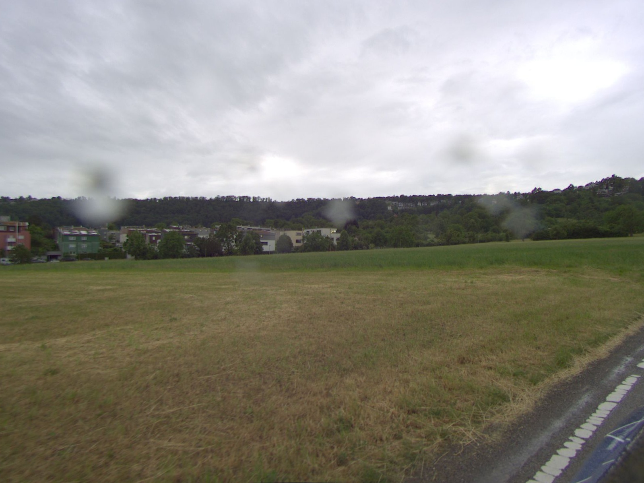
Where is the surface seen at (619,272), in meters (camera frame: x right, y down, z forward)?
(11.07, 1.12, 15.62)

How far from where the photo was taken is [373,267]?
20.9 meters

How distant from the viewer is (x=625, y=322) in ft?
24.6

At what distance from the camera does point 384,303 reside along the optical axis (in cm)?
890

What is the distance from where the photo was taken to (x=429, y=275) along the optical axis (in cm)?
1647

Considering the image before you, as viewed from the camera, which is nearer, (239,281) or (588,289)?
(588,289)

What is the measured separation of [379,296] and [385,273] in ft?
25.3

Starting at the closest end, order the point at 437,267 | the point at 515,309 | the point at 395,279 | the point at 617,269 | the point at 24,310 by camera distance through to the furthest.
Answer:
the point at 515,309, the point at 24,310, the point at 395,279, the point at 617,269, the point at 437,267

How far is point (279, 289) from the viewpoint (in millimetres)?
12347

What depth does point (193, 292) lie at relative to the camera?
12.4 metres

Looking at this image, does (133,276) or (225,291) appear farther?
(133,276)

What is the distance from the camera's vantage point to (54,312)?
851cm

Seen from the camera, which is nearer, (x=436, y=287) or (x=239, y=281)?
(x=436, y=287)

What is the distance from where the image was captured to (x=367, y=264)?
71.4 ft

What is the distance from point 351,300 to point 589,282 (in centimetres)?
806

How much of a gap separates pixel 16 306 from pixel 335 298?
8094 mm

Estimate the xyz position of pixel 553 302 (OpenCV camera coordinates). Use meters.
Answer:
(5.07, 1.28, 9.13)

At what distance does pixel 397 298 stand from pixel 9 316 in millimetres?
8501

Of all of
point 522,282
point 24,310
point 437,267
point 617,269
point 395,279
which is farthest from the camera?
point 437,267

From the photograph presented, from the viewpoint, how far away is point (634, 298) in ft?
32.8

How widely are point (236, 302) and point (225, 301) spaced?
373mm

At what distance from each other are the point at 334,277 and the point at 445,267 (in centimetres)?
588

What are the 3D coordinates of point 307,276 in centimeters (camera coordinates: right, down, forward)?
(-65, 145, 1708)
